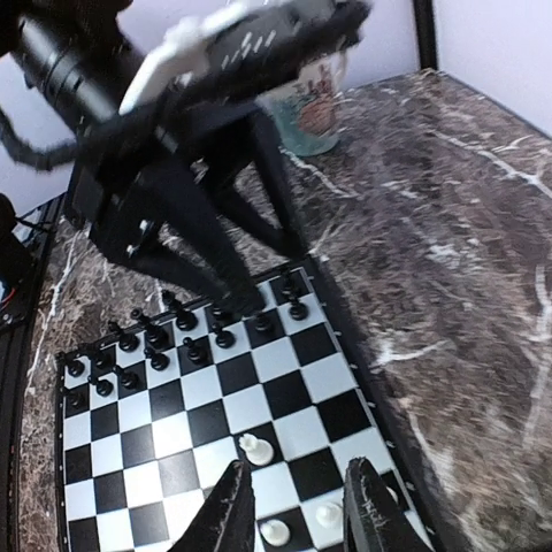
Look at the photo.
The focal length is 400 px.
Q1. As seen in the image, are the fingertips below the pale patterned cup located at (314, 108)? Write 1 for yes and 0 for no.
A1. 1

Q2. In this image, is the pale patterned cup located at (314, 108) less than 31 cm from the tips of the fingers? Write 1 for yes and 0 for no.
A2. 0

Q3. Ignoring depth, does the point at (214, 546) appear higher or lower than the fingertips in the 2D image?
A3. lower

